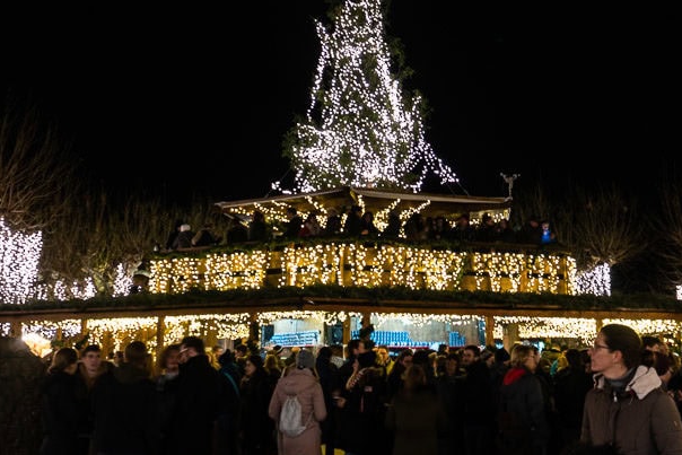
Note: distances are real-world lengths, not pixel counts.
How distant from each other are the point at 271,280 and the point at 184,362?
15.5 m

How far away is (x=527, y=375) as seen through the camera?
9209 millimetres

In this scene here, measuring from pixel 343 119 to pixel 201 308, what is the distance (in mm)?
11866

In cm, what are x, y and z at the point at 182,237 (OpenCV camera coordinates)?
(-508, 32, 2601)

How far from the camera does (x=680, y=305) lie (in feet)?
71.4

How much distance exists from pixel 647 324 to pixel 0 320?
18.8 m

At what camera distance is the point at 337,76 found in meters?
30.4

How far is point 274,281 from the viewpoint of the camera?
76.8ft

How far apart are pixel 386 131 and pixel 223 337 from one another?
32.9ft

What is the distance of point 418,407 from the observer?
8793mm

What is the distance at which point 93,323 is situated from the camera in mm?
25116

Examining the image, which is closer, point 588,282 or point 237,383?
point 237,383

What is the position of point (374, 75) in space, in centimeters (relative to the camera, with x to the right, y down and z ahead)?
(126, -575, 3020)

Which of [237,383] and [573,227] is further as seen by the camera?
[573,227]

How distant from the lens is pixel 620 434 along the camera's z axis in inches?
182

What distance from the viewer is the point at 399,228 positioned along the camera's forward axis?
2384 centimetres

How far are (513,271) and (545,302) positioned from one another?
2.33m

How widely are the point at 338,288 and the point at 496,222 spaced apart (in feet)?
27.2

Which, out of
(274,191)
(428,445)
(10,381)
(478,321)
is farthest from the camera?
(274,191)

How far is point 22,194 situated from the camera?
111 ft

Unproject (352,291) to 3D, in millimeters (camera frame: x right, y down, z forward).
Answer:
(295, 1567, 19747)

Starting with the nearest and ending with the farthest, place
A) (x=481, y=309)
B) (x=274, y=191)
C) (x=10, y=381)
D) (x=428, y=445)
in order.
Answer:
(x=428, y=445)
(x=10, y=381)
(x=481, y=309)
(x=274, y=191)

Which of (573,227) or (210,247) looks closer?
(210,247)
